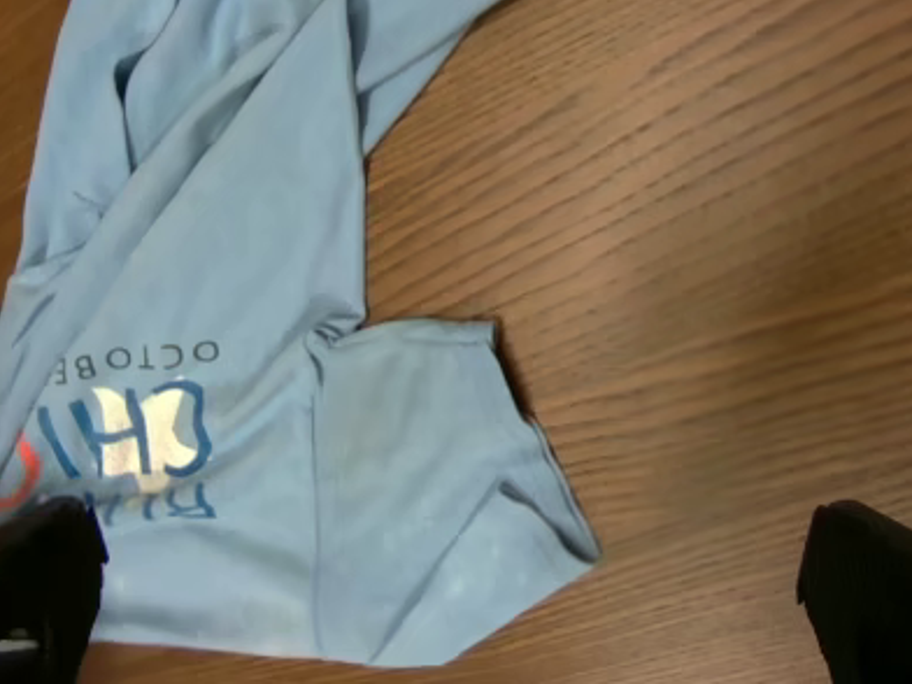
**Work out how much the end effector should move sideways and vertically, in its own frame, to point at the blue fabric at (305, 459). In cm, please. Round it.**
left 8 cm, down 19 cm

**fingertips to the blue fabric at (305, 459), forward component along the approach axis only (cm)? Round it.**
25 cm

